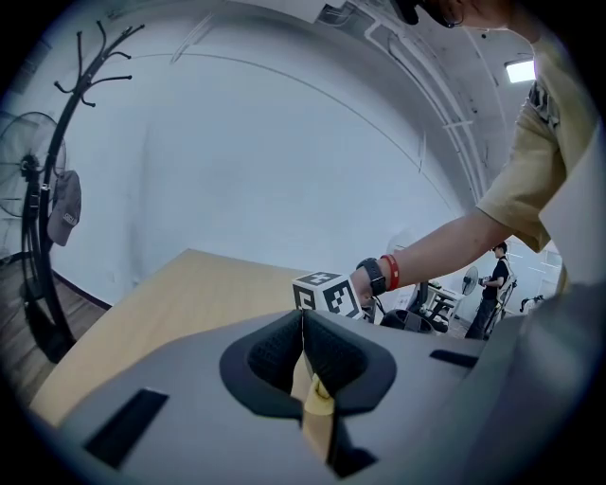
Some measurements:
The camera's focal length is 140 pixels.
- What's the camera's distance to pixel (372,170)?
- 1300 mm
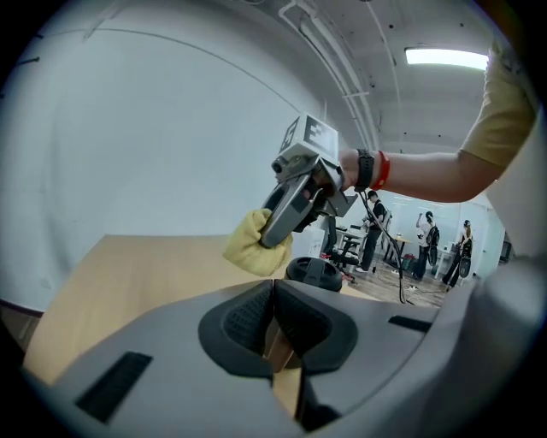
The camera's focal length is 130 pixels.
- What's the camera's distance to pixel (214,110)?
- 827 mm
